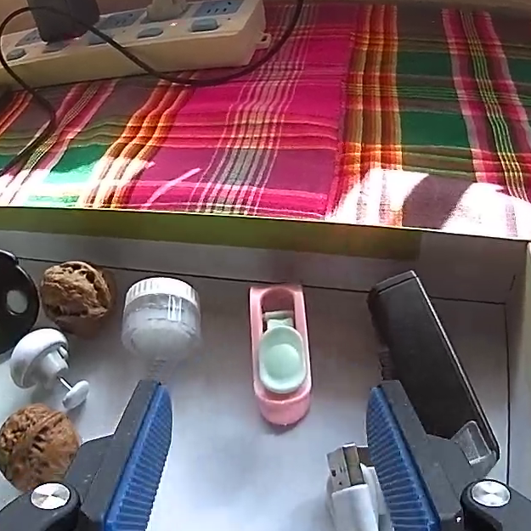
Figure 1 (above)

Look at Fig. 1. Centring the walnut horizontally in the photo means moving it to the right.
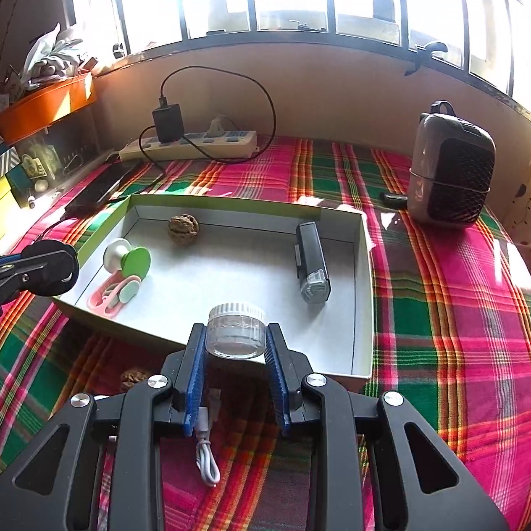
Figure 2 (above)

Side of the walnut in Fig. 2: left.
